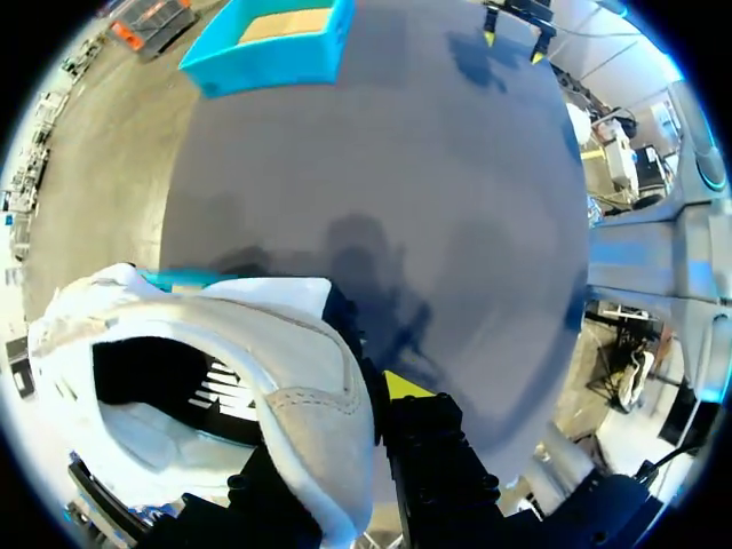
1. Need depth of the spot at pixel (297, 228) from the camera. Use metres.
0.381 m
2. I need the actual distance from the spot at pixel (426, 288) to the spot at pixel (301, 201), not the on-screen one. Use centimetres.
25.3 cm
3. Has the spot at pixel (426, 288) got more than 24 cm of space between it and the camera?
Yes
